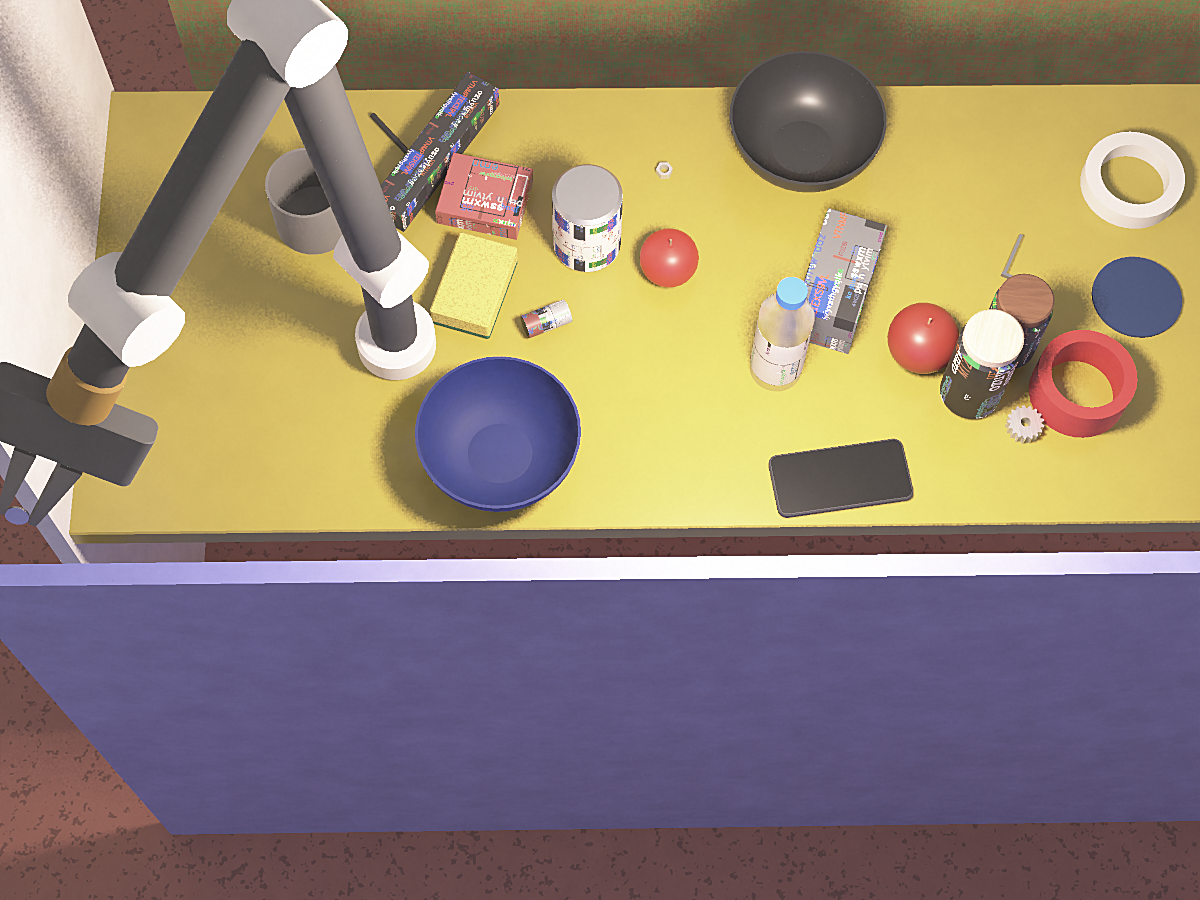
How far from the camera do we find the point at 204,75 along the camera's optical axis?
2837 millimetres

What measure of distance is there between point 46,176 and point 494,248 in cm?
46.9

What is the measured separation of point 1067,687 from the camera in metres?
2.059

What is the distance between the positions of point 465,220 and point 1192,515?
82.9 centimetres

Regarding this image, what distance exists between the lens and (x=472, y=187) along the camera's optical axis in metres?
2.166

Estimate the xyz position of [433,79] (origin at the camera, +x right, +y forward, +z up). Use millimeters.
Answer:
(-239, 2855, 533)

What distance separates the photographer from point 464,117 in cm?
219.4

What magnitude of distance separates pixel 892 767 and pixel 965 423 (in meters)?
0.488

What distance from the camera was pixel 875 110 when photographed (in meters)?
2.186

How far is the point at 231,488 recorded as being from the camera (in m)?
2.055

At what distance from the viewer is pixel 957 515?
2052 mm

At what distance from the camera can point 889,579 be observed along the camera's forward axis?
173.9 centimetres

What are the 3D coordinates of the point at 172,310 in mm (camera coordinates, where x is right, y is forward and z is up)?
(-342, 1587, 112)

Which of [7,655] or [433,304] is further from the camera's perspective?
[7,655]

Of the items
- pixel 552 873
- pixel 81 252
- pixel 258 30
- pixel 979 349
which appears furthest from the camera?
pixel 552 873

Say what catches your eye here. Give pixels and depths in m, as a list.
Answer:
- box (438, 148): 2.178 m
- coin (17, 515): 1.764 m

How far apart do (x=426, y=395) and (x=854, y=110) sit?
592 millimetres

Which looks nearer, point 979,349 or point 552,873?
point 979,349
